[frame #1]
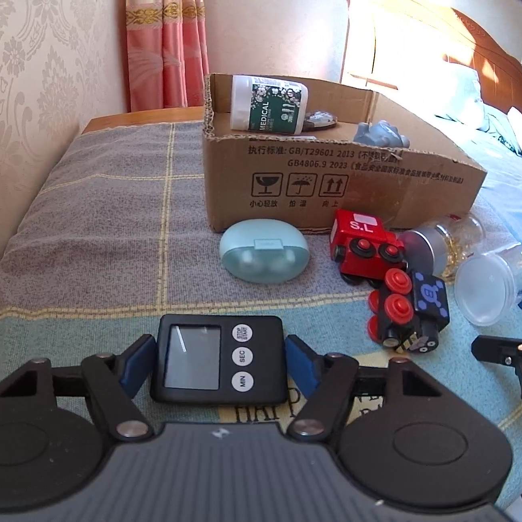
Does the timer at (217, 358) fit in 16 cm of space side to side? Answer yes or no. yes
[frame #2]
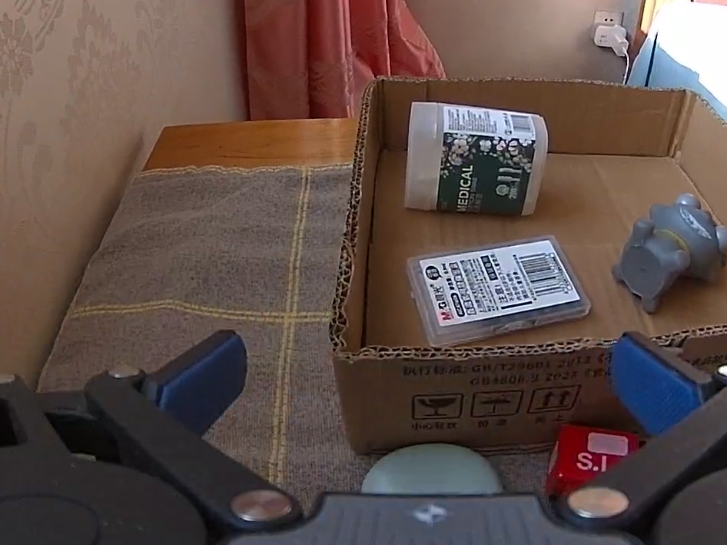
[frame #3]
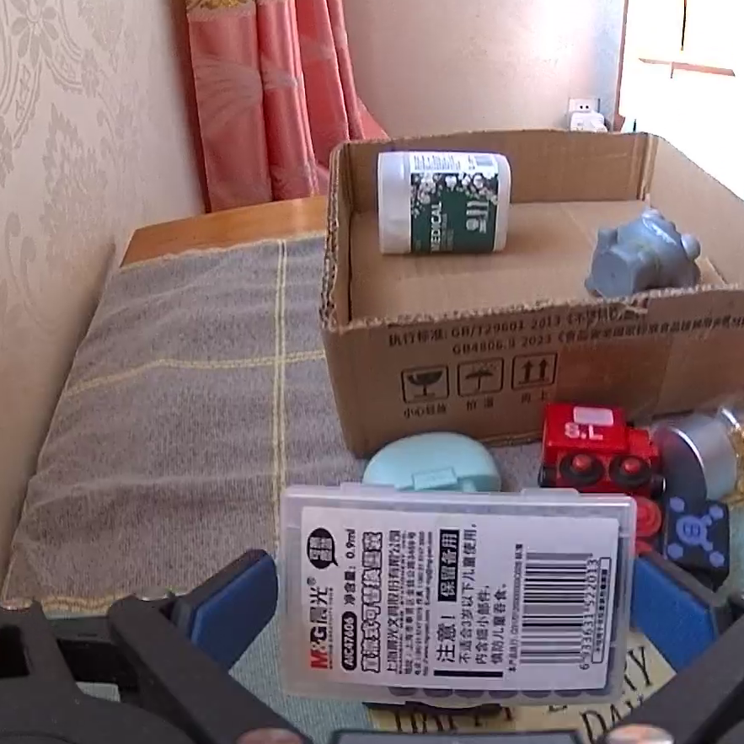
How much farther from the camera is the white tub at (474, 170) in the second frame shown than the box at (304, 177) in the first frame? 15.4 cm
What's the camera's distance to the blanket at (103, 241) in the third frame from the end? 20.5 cm
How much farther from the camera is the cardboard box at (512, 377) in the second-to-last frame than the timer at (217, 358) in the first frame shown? 6.3 cm
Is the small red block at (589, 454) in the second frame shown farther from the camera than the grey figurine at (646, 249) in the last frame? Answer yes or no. no
